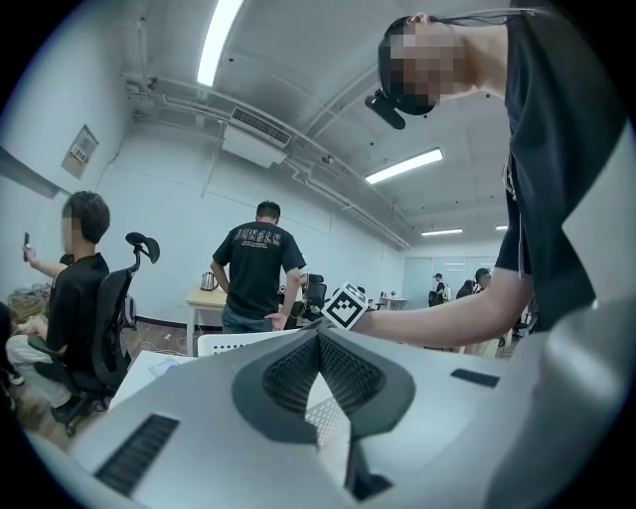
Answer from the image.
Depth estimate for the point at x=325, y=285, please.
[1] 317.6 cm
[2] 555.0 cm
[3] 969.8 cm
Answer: 1
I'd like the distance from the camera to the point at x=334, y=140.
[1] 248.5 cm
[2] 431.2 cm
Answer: 1
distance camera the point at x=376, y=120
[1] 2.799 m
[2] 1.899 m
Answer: 2
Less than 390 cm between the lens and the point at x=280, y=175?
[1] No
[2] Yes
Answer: 2
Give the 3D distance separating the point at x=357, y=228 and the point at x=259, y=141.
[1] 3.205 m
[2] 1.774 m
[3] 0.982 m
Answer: 1
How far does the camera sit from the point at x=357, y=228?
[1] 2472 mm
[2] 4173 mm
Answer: 2
